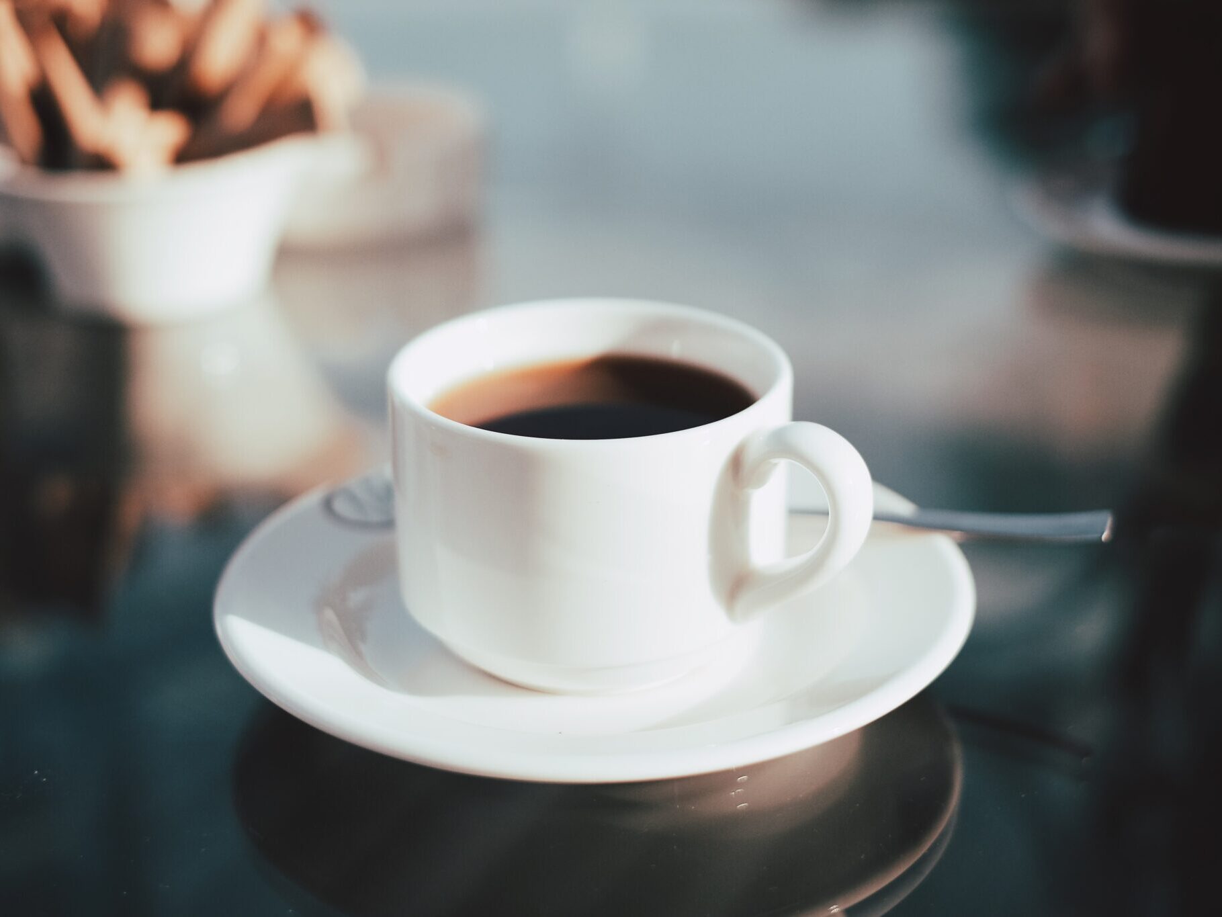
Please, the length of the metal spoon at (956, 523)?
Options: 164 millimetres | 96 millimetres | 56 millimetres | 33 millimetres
164 millimetres
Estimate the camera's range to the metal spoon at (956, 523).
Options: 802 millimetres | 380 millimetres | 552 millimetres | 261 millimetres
380 millimetres
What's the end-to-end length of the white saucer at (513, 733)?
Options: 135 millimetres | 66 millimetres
135 millimetres
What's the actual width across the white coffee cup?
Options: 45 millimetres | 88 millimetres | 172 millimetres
88 millimetres
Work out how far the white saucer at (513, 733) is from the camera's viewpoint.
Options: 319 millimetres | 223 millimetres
319 millimetres
